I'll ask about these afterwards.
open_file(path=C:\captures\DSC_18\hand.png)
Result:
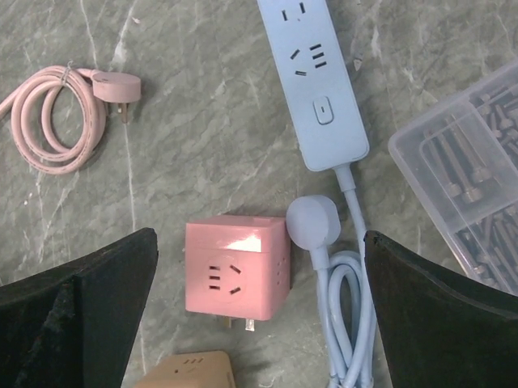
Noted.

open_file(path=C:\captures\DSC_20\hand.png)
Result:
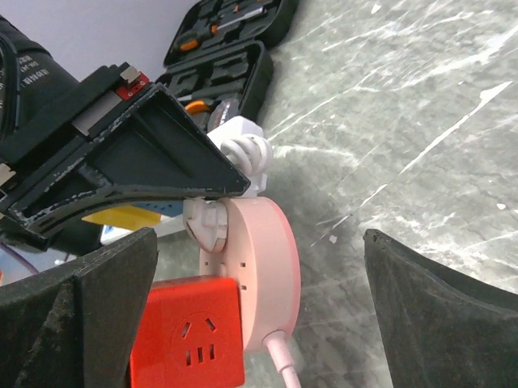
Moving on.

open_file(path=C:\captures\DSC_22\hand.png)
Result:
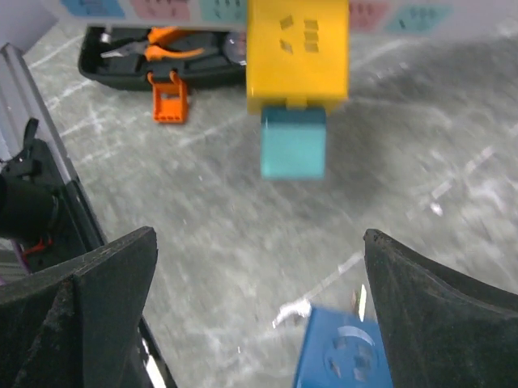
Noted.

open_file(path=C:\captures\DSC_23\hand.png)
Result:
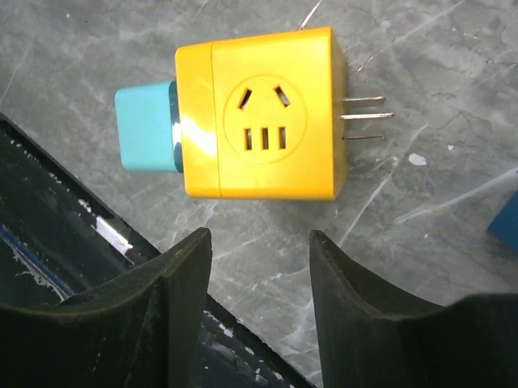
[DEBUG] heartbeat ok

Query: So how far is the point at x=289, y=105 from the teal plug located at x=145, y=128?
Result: 0.074 m
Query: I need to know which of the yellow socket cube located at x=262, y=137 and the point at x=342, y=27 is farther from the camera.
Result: The point at x=342, y=27
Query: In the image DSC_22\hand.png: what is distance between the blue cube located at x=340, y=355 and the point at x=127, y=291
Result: 0.134 m
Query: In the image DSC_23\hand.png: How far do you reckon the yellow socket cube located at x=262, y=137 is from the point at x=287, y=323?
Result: 0.122 m
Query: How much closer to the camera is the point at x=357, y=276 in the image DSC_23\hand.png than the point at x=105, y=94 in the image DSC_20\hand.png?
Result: 0.100 m
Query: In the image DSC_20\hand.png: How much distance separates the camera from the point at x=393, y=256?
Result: 0.109 m
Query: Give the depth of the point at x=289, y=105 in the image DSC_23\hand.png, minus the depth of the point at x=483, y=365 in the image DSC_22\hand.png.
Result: 0.057 m
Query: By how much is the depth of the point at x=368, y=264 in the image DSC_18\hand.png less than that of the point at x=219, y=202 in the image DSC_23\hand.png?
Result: 0.062 m
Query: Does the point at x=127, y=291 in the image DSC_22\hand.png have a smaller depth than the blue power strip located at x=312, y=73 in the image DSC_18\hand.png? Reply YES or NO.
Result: YES
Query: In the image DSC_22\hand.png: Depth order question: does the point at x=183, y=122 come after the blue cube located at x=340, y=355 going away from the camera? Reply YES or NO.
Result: YES
